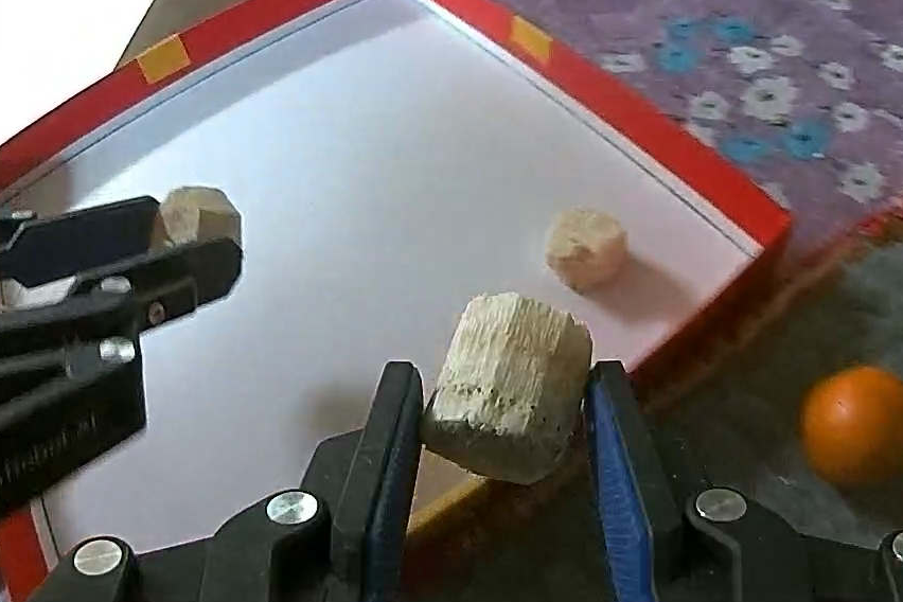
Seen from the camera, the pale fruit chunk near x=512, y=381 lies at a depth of 11 centimeters.
